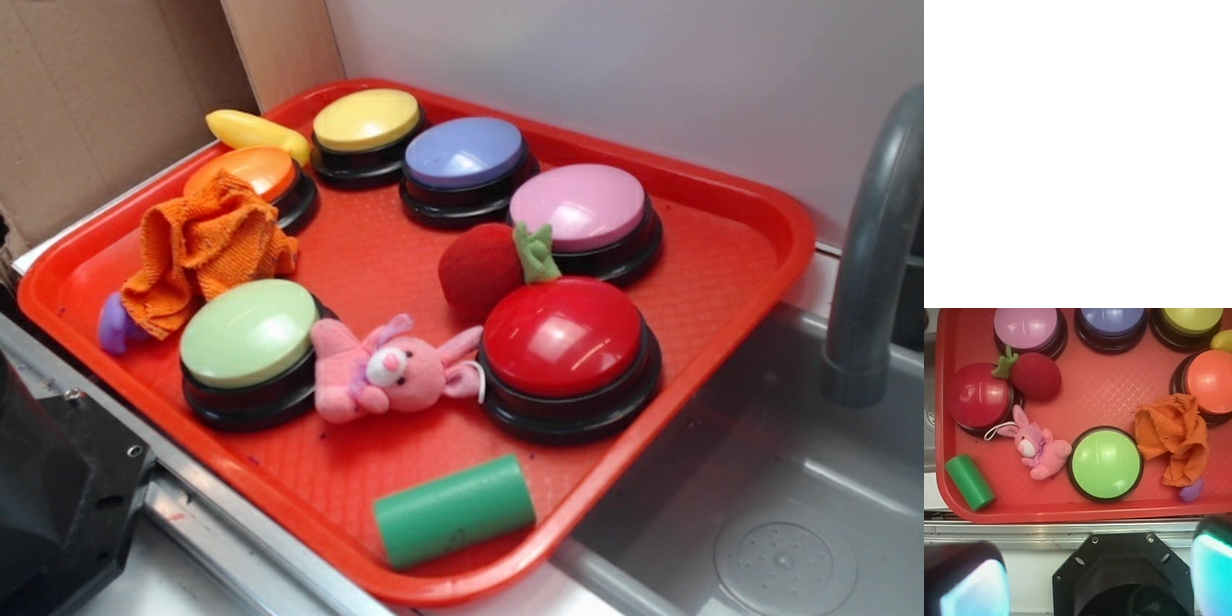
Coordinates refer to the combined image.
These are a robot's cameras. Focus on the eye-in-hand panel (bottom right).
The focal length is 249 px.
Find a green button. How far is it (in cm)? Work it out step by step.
Pixel: (1105, 462)
Edges: (1066, 464), (1143, 464)
Span in the image = 1143 - 1066 = 77 px
Real span ≈ 8.1 cm
Distance = focal length × real span / span in the image = 249 × 8.1 / 77 = 26.2 cm
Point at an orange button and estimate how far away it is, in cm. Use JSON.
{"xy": [1218, 381], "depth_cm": 25.9}
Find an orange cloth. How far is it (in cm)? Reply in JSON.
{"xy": [1172, 436], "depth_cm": 24.7}
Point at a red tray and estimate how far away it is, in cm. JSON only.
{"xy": [1097, 381], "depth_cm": 29.1}
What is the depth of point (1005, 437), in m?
0.29
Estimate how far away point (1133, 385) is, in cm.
29.2
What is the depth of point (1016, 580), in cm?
28.0
